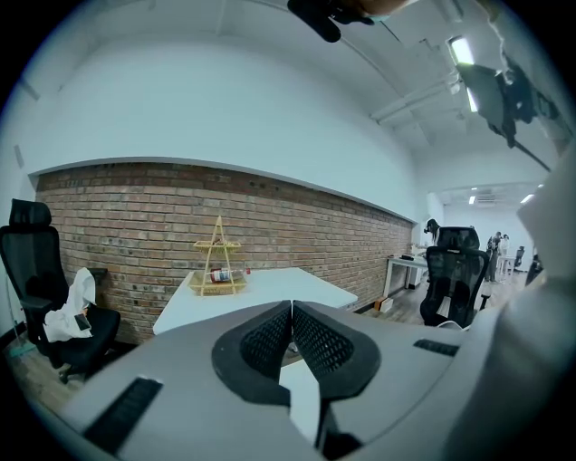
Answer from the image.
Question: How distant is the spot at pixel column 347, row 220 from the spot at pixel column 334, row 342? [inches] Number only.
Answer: 57.1

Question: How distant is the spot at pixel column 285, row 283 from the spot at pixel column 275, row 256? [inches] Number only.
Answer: 12.1

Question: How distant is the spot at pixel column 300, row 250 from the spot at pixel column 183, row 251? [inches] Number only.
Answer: 33.8

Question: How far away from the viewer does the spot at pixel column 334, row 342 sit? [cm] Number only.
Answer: 6.1

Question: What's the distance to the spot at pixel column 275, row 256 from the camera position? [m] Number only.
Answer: 1.029

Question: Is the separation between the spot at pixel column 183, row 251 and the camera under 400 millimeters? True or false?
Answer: False

